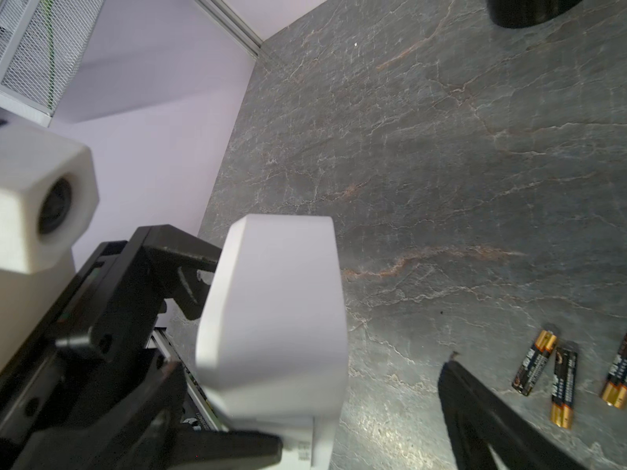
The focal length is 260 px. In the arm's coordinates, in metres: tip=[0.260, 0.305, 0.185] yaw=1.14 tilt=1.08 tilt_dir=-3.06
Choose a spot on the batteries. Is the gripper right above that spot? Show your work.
Batteries: at (562, 386)
Spot straight below the gripper: (457, 366)
Gap right in the picture: about 0.061 m
Gap up in the picture: about -0.009 m
Picture right, in the arm's axes = (cos(yaw), sin(yaw)) = (cos(1.14), sin(1.14)) = (0.418, 0.909)
Picture up, in the arm's axes = (-sin(yaw), cos(yaw)) = (-0.909, 0.418)
Move = gap right * picture right + gap up * picture up = 0.061 * (0.418, 0.909) + (-0.009) * (-0.909, 0.418) = (0.034, 0.052) m
Goal = tip + move = (0.260, 0.305) + (0.034, 0.052) = (0.294, 0.357) m
Length of the move = sqrt(0.034^2 + 0.052^2) = 0.062 m
Lined up (within 0.02 m)? 0.062 >= 0.02, so no
